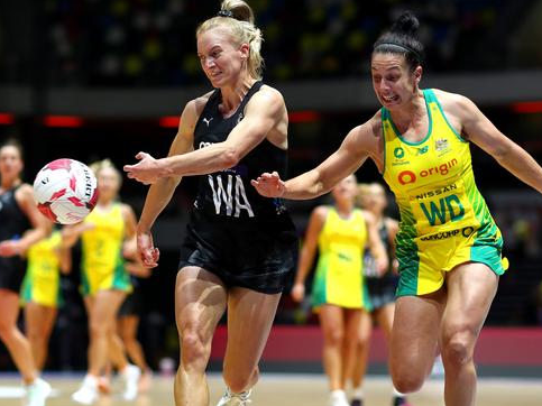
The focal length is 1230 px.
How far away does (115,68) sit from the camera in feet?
103

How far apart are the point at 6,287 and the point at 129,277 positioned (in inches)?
114

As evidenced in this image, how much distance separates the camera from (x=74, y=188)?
6.83 metres

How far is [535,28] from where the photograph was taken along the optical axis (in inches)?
1074

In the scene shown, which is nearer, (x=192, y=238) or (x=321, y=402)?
(x=192, y=238)

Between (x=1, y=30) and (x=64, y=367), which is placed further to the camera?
(x=1, y=30)

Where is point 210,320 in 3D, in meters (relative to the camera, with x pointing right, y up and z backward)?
(-0.32, -0.61, -6.41)

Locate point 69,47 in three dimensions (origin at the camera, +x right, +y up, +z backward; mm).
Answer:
(-5119, 3939, -31013)

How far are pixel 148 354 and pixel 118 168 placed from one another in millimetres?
10604

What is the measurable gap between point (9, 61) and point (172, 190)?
81.4ft

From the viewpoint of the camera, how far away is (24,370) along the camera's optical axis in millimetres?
11198

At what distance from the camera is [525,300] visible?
2585 centimetres

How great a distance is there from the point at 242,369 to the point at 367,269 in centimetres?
706

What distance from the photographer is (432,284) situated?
6516 mm

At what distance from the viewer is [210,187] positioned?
6703mm

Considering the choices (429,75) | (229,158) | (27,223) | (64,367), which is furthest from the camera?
(429,75)

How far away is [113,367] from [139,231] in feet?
56.2

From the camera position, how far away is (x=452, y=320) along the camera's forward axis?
6.20 metres

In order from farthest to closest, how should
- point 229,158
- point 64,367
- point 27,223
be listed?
point 64,367 > point 27,223 > point 229,158

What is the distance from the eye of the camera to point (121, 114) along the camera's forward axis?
31.7 meters

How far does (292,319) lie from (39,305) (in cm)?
983

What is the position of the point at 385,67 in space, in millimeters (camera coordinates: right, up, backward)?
(595, 703, -6383)

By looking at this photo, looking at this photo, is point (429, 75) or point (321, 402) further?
point (429, 75)
